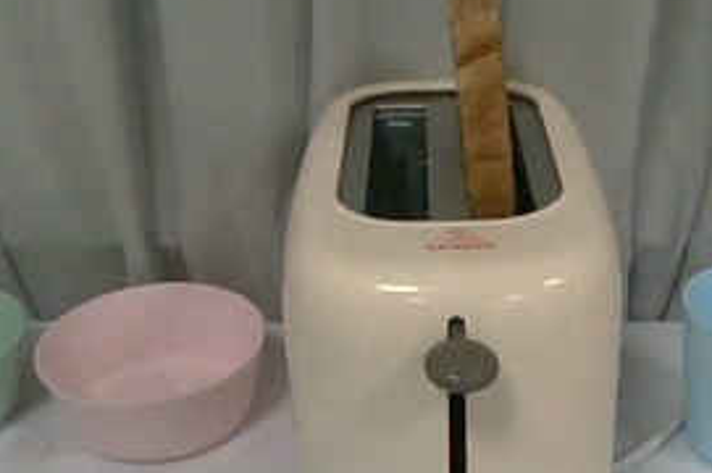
### Looking at the gripper camera image, is the pink bowl at pixel column 148, row 366 narrower than 0.05 m? Return JSON.
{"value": false}

### Which side is the toaster on compared to the pink bowl at pixel column 148, row 366 in the image, right or left? Return JSON.
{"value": "right"}

### From the camera's point of view, does the pink bowl at pixel column 148, row 366 need to move closer or farther to get to the toaster? Return JSON.
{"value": "closer"}

